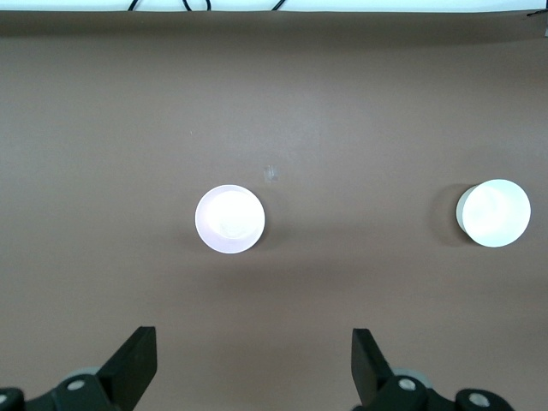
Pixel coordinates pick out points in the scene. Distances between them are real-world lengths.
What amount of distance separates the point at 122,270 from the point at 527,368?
0.797 m

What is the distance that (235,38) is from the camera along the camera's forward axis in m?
0.579

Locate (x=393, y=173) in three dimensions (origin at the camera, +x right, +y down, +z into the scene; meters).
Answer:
(0.212, -0.065, 0.602)

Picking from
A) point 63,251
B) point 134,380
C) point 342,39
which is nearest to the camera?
point 134,380

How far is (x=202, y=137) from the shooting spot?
0.596 m

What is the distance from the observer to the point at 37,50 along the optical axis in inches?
22.87

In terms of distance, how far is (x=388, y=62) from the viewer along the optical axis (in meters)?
0.583

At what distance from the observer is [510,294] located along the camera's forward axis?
62.4 centimetres

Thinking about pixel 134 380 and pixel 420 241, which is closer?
pixel 134 380

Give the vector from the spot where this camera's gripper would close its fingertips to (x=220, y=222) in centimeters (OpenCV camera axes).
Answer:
(-9.2, -3.9, 44.3)

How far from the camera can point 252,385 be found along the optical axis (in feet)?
2.107

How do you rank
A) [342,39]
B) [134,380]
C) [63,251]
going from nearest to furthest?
[134,380] < [342,39] < [63,251]

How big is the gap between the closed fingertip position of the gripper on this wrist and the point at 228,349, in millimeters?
521

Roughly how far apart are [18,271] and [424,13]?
0.876 meters

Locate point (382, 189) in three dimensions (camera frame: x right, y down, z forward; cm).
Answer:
(19.3, -3.6, 60.5)

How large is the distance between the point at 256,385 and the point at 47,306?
16.85 inches

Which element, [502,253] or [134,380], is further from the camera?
[502,253]

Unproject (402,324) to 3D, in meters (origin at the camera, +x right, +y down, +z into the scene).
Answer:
(0.240, 0.220, 0.629)

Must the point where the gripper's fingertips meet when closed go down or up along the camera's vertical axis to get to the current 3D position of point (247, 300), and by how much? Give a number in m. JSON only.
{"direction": "down", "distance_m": 0.111}

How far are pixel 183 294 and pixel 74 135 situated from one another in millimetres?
352

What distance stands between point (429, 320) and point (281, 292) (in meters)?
0.288

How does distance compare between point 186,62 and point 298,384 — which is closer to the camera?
point 186,62

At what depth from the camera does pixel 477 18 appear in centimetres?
57.5

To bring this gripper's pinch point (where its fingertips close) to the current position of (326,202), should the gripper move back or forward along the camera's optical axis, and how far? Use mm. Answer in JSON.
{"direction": "forward", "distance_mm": 443}

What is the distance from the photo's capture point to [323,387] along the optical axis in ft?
2.105

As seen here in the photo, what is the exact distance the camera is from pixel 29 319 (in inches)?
24.80

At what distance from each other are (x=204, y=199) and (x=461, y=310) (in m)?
0.523
